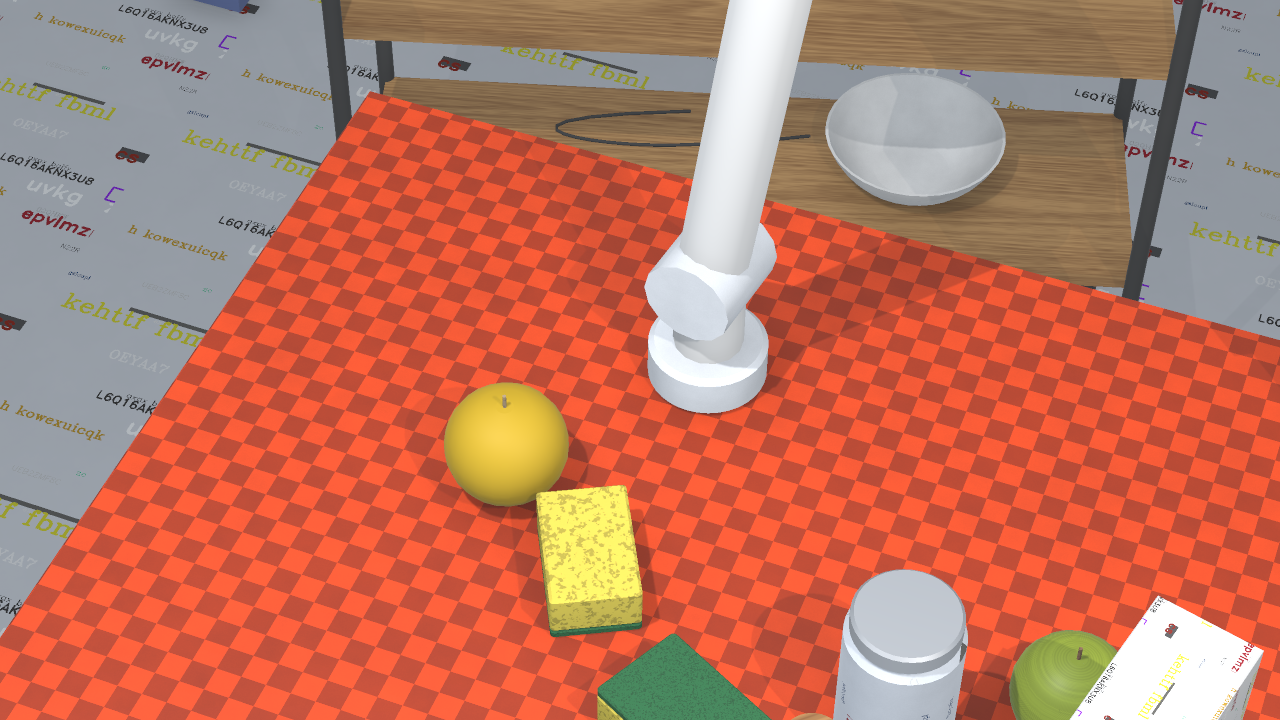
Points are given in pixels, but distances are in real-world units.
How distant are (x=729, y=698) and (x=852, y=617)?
11.6 centimetres

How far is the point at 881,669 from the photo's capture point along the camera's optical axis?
4.958 feet

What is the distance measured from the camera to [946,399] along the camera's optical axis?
71.16 inches

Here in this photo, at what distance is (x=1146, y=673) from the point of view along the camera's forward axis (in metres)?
1.376

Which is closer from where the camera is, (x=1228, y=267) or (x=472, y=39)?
(x=472, y=39)

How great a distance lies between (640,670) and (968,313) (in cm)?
41.1

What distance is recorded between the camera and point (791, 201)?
2726 millimetres

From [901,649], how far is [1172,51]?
1119 mm

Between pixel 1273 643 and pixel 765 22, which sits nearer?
pixel 765 22

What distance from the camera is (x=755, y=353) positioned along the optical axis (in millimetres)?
1787

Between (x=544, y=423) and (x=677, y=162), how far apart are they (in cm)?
109.5

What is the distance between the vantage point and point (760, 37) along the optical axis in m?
1.544

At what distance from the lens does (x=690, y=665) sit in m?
1.609

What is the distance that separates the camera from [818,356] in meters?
1.833

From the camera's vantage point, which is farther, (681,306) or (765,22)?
(681,306)

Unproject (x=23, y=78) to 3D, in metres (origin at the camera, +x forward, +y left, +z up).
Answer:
(3.286, 0.769, 0.351)

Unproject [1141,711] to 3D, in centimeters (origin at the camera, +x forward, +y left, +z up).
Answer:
(136.0, -25.9, -18.1)
